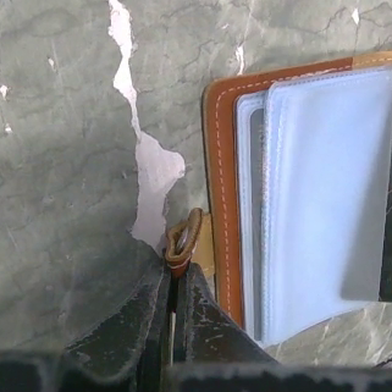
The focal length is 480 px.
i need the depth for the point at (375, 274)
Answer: 18.4 centimeters
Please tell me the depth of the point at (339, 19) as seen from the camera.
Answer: 15.9 centimeters
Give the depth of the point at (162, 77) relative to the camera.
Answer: 13.4 centimeters
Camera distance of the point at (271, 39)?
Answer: 14.8 centimeters
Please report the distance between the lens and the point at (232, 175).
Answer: 15.2 centimeters
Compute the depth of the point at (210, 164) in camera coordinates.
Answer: 14.8 centimeters
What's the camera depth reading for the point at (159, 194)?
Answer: 14.4 centimeters
